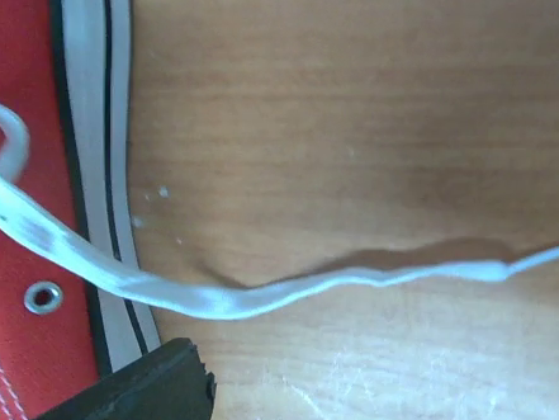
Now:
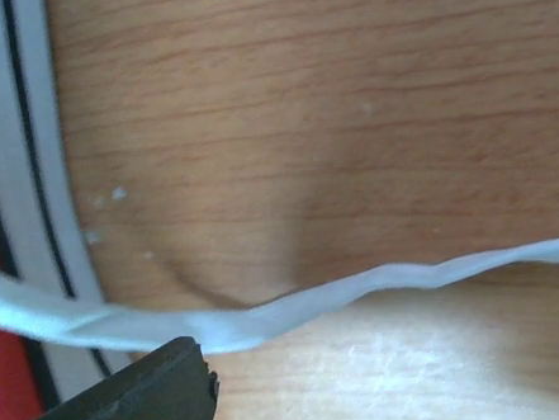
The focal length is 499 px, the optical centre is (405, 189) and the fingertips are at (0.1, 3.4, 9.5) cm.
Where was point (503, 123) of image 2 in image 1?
[444, 176]
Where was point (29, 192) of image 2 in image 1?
[101, 183]
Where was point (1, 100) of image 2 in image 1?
[93, 115]
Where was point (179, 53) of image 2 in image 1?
[223, 97]
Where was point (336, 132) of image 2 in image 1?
[327, 168]
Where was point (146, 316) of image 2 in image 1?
[171, 285]
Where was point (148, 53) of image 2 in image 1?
[201, 93]
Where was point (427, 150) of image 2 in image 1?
[390, 188]
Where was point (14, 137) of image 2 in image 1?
[99, 143]
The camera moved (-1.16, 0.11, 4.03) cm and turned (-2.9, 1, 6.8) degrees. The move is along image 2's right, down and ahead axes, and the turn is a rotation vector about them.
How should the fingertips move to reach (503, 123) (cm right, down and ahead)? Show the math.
Same point in image 1: (444, 176)
Lens distortion: small
Corrected for the turn = (444, 176) rotated by (2.9, -1, -6.8) degrees = (432, 147)
Shift in x = 432 − 503 = -71 px
Pixels from centre = 432 − 405 = 27 px
Depth = (focal length × move right − pixels from centre × move ahead) / shift = (499 × (-1.16) − 27 × 4.03) / (-71) = (-578.84 − 108.81) / (-71) = -687.65 / (-71) = 9.7 cm
Right of the camera = (x − centre x) × depth / focal length = (503 − 405) × 9.7 / 499 = 1.9 cm
Down from the camera = (y − centre y) × depth / focal length = (123 − 189) × 9.7 / 499 = -1.3 cm
From the fingertips = (right, down, depth) − fingertips = (1.9, -1.3, 9.7) − (0.1, 3.4, 9.5) = (1.8, -4.7, 0.2) cm
Between the fingers? no
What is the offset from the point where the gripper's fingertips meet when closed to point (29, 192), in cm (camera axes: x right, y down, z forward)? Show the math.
Same point in image 1: (101, 183)
Lens distortion: small
Corrected for the turn = (101, 183) rotated by (2.9, -1, -6.8) degrees = (89, 195)
Shift in x = 89 − 29 = 60 px
Pixels from centre = 89 − 405 = -316 px
Depth = (focal length × move right − pixels from centre × move ahead) / shift = (499 × (-1.16) − (-316) × 4.03) / 60 = (-578.84 − (-1273.48)) / 60 = 694.64 / 60 = 11.6 cm
Right of the camera = (x − centre x) × depth / focal length = (29 − 405) × 11.6 / 499 = -8.7 cm
Down from the camera = (y − centre y) × depth / focal length = (192 − 189) × 11.6 / 499 = 0.1 cm
From the fingertips = (right, down, depth) − fingertips = (-8.7, 0.1, 11.6) − (0.1, 3.4, 9.5) = (-8.8, -3.3, 2.1) cm
Between the fingers? no
